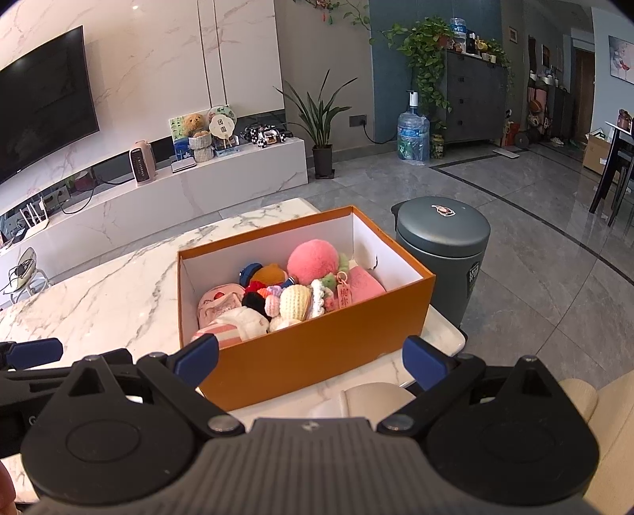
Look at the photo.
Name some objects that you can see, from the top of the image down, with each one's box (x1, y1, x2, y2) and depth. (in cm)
potted plant: [382, 17, 453, 117], 175.9 cm
dark gray cabinet: [440, 51, 507, 143], 206.1 cm
potted plant: [277, 70, 358, 179], 175.9 cm
large water bottle: [397, 91, 430, 165], 205.7 cm
teddy bear: [183, 113, 205, 137], 149.2 cm
gray trash can: [392, 196, 491, 327], 61.1 cm
orange storage box: [178, 206, 435, 411], 31.6 cm
pink plush ball: [287, 239, 339, 286], 42.9 cm

